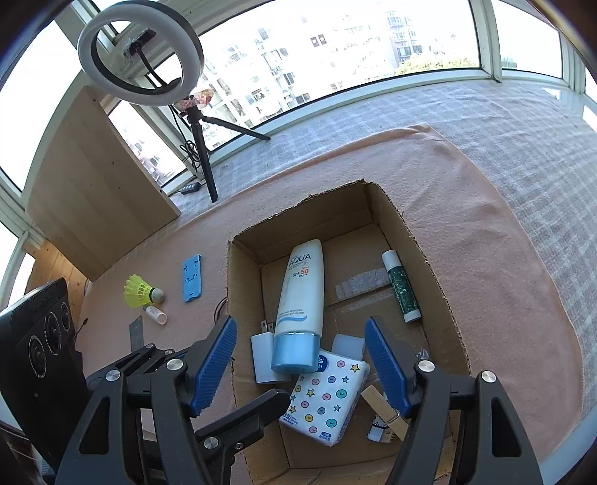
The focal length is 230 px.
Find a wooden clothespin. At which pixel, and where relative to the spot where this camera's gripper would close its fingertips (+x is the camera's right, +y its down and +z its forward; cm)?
(384, 410), offset (6.4, 7.9, 1.0)

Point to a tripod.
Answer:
(137,48)

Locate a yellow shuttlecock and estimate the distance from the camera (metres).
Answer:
[142,291], 0.337 metres

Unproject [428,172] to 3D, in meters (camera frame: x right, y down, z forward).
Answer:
(0.176, -0.119, 0.263)

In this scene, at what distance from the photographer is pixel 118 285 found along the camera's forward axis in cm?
47.0

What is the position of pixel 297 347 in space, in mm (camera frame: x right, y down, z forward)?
(-2, 69, 173)

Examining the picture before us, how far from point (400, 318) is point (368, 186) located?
131mm

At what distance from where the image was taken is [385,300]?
8.28 inches

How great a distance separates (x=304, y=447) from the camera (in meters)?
0.17

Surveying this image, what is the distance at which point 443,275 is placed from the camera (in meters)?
0.20

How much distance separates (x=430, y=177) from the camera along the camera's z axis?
10.16 inches

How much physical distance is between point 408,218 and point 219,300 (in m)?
0.26

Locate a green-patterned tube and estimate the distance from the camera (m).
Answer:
(401,287), 0.193 m

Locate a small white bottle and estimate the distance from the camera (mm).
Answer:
(157, 315), 314 mm

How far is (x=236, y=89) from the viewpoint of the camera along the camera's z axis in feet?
1.36

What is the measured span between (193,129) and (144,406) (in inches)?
17.81

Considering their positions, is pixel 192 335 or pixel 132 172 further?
pixel 132 172

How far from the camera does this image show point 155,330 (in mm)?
327

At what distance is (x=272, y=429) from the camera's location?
0.17 m

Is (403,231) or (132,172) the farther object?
(132,172)

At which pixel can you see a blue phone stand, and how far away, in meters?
(192, 278), 0.336 meters

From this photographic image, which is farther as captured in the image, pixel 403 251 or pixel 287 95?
pixel 287 95

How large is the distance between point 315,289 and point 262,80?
1.614 ft
